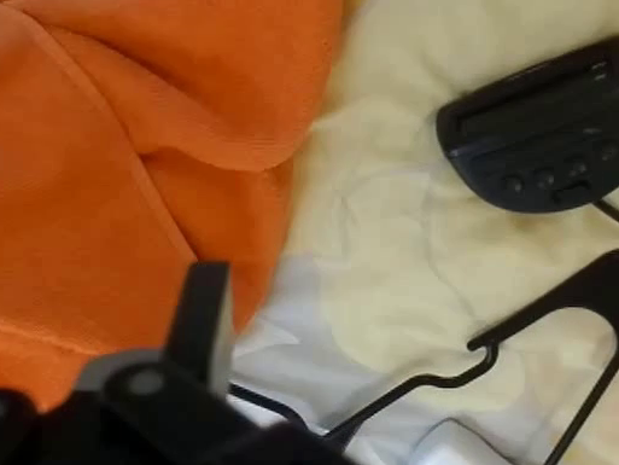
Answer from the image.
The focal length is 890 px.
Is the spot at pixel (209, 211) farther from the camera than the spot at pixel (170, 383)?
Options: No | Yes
Yes

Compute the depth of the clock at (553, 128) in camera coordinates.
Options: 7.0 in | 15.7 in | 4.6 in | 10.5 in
15.7 in

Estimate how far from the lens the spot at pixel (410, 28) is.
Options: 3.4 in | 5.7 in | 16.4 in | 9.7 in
16.4 in

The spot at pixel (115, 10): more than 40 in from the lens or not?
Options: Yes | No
No

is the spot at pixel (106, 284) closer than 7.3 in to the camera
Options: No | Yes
No

